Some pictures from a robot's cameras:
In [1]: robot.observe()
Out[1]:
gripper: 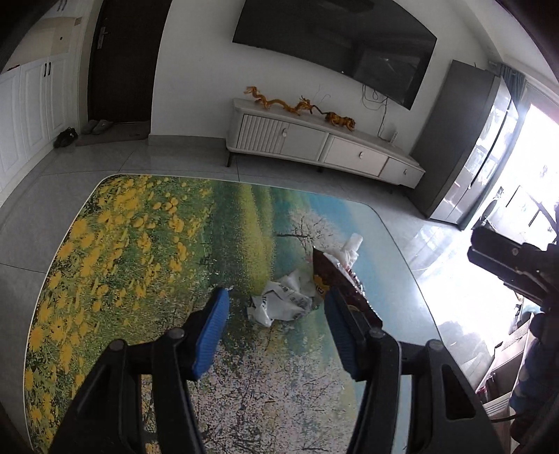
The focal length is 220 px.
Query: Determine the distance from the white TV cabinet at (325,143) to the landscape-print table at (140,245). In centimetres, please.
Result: About 139.3 cm
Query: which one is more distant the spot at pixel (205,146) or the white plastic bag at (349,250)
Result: The spot at pixel (205,146)
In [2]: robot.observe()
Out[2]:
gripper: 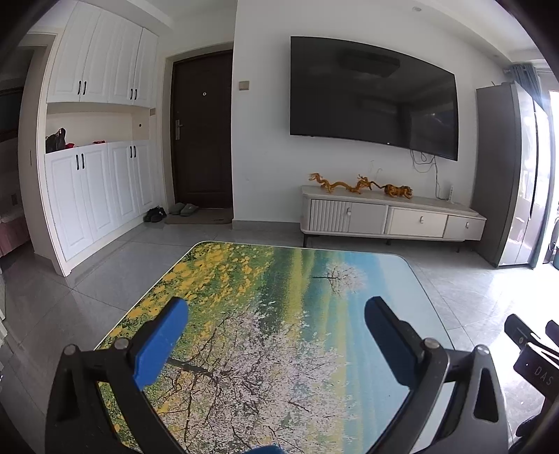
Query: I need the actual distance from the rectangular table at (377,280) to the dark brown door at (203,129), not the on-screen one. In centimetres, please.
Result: About 244.2 cm
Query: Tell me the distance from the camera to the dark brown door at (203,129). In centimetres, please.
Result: About 217.8 cm
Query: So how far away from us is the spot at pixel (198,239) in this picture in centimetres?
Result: About 175.9 cm
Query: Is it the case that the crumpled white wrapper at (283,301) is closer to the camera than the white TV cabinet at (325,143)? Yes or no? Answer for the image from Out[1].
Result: Yes
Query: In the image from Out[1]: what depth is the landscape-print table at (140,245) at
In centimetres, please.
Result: About 23.8 cm
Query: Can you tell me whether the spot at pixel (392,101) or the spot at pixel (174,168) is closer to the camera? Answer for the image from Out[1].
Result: The spot at pixel (174,168)
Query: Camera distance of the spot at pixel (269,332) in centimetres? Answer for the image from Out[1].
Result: About 21.1 cm
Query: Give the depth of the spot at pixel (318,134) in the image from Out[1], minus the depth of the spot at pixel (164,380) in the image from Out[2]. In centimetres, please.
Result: 108.9 cm
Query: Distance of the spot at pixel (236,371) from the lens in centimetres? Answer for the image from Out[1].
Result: About 17.2 cm
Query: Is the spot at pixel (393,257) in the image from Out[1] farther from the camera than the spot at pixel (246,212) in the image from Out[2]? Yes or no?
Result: No
